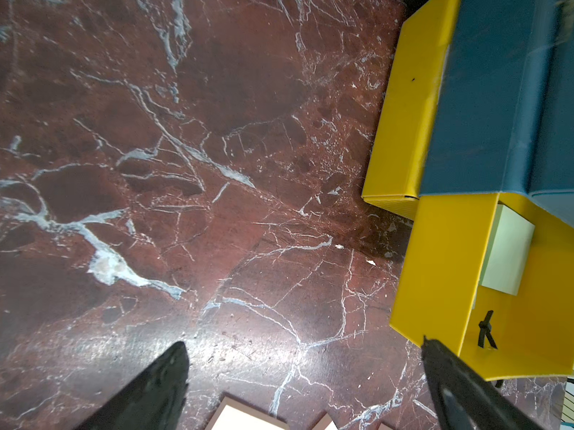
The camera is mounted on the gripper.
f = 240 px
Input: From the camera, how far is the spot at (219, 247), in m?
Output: 0.217 m
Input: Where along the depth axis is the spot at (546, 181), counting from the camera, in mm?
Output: 118 mm
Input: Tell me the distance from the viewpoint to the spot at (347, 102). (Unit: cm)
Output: 26.0 cm
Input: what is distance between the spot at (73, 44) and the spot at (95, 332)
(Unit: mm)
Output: 191 mm
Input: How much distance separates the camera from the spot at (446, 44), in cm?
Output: 20.2 cm
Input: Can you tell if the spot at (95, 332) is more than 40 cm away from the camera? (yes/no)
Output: no
